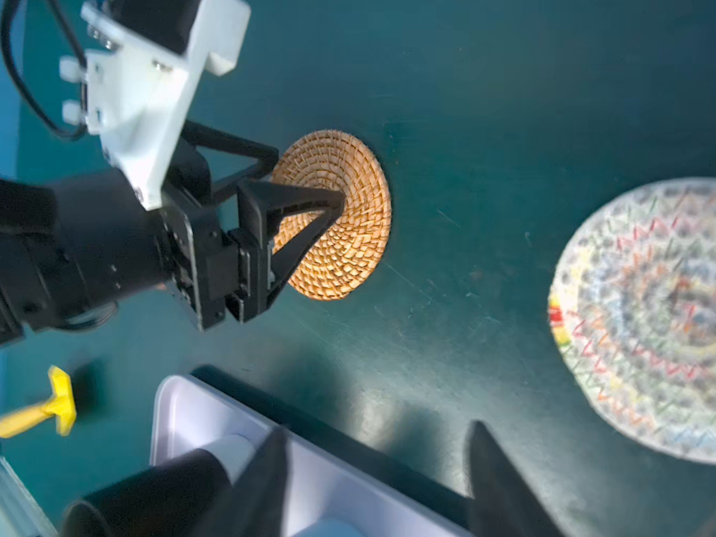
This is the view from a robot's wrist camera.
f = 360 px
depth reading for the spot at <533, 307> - 0.180 m.
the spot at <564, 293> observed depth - 0.167 m.
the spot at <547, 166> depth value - 0.172 m.
